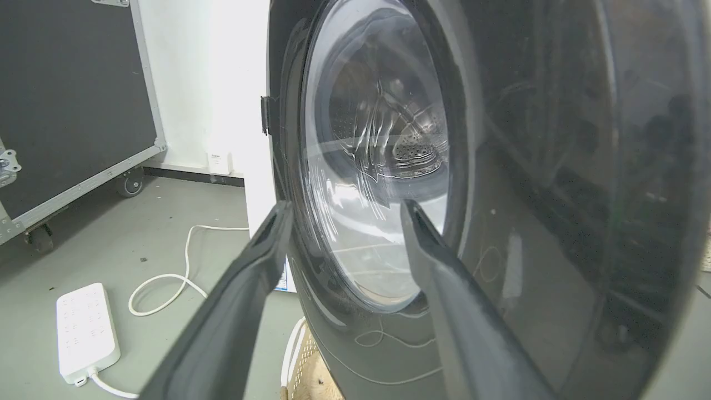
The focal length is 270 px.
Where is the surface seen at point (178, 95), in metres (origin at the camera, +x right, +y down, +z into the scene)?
(-0.671, -0.376, 1.028)

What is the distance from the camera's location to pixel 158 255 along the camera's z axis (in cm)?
79.0

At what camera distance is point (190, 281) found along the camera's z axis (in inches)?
27.94

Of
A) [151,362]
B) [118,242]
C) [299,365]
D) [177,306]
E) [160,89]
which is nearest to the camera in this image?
[299,365]

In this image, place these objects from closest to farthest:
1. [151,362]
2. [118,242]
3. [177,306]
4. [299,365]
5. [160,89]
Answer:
[299,365] < [151,362] < [177,306] < [118,242] < [160,89]

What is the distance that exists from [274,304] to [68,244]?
0.713 m

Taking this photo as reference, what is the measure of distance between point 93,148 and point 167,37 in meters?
0.453

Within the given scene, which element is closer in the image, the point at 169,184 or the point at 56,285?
the point at 56,285

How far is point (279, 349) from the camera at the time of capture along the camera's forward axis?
1.885 ft

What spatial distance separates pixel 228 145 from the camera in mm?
1109

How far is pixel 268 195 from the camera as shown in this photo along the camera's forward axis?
1.808 feet

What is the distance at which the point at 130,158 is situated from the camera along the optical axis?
0.961m

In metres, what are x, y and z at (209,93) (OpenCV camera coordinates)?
(-0.540, -0.379, 1.013)

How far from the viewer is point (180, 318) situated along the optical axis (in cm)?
61.8

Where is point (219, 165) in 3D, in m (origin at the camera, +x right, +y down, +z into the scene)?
(-0.561, -0.117, 1.135)

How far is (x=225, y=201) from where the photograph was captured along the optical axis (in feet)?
3.516

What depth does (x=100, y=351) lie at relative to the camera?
51.0 centimetres

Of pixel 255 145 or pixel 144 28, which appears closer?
pixel 255 145

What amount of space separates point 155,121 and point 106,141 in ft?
0.761

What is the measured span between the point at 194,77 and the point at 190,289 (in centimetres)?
75.7

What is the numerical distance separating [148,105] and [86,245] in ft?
1.755

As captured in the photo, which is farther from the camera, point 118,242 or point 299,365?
point 118,242

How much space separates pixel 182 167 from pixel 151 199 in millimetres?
189
